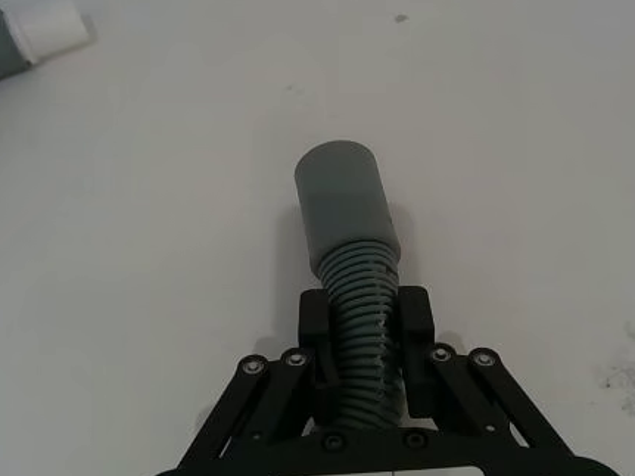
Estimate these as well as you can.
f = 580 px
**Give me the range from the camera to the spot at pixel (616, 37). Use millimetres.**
approximately 216 mm

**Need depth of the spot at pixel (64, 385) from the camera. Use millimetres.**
approximately 172 mm

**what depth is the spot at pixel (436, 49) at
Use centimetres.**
approximately 22.2 cm

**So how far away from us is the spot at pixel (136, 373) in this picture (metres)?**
approximately 0.172 m

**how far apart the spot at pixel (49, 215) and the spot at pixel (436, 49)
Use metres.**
approximately 0.154 m

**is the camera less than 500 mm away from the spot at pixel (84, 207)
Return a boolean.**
true

